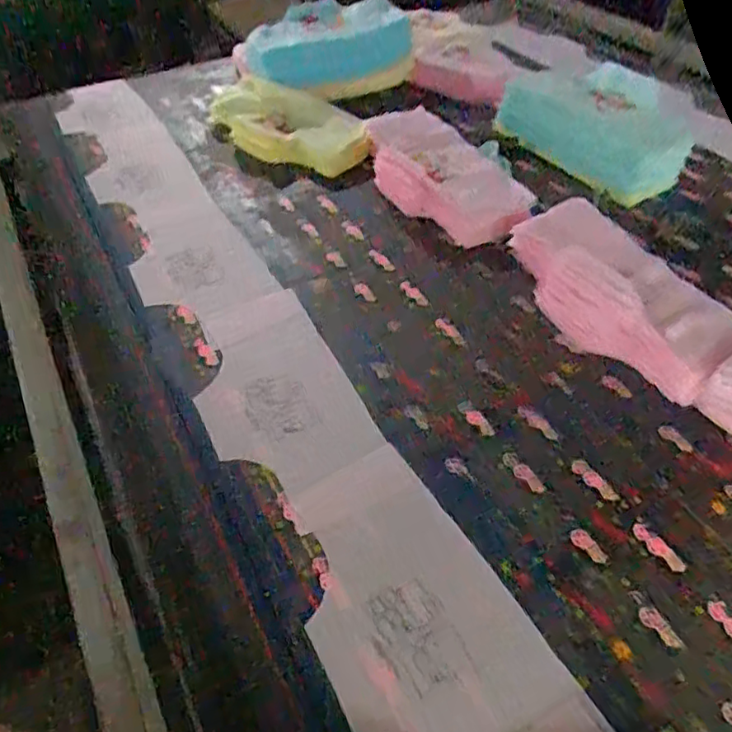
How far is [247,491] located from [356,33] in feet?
3.859

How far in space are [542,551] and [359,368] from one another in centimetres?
26.3

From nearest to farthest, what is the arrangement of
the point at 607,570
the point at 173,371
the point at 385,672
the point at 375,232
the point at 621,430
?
the point at 385,672 → the point at 607,570 → the point at 621,430 → the point at 173,371 → the point at 375,232

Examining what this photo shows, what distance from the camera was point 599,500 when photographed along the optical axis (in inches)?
21.04

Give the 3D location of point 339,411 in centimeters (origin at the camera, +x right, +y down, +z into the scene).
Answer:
(-2.8, 4.7, 60.6)

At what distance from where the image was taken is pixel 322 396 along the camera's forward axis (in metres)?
0.618

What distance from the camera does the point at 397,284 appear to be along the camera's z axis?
74.9 cm

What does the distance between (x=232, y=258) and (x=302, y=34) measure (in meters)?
0.629

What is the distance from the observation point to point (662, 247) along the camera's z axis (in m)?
0.790

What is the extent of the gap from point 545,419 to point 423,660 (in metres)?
0.264

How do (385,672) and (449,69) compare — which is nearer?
(385,672)

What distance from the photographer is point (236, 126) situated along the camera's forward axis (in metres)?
1.027

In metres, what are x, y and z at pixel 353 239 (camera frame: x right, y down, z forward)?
(-0.017, -0.173, 0.804)

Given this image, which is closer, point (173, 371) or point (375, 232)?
point (173, 371)

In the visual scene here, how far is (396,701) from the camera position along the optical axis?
42.4 centimetres

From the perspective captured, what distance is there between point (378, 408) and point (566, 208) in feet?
1.237

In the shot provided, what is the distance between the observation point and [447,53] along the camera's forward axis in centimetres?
137.7

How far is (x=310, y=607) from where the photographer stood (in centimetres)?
47.2

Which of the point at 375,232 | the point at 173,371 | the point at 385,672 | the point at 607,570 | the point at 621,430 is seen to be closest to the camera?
the point at 385,672

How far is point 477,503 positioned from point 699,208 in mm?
588

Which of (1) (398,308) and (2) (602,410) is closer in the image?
(2) (602,410)

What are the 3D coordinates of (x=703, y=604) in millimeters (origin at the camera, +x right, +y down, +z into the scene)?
(269, 190, 468)

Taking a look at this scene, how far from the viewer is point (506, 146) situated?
37.12 inches
